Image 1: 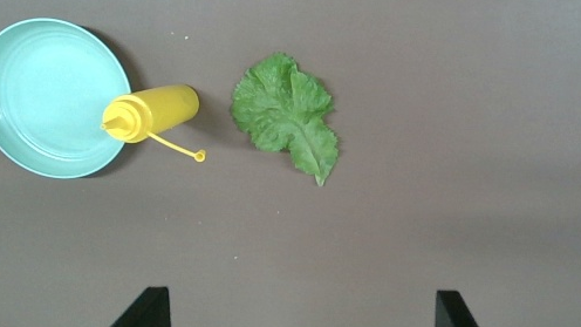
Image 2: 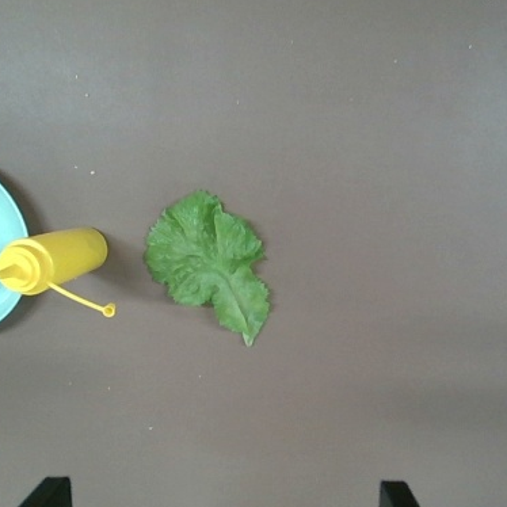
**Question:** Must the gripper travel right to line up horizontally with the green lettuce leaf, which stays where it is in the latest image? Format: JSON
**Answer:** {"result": false}

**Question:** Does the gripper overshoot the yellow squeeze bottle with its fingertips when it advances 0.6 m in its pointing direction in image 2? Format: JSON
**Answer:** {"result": true}

